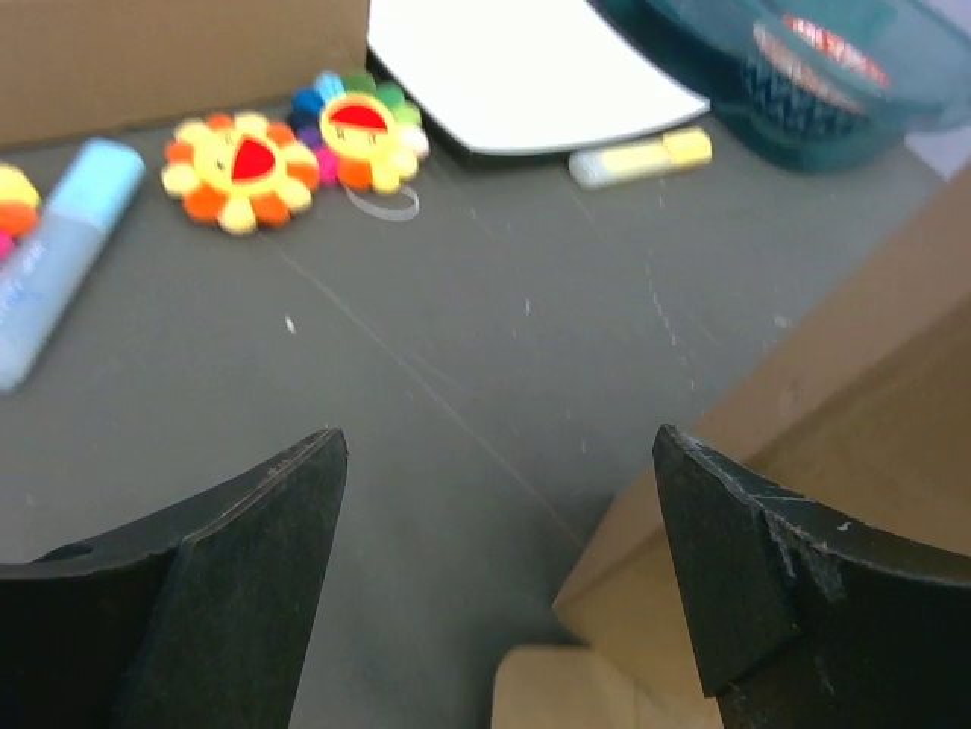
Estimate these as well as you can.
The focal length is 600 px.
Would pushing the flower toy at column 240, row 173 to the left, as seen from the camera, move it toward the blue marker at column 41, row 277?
yes
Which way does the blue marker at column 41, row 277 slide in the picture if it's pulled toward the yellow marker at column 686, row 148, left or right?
right
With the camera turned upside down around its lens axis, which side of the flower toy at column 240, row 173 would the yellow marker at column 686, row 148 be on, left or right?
left
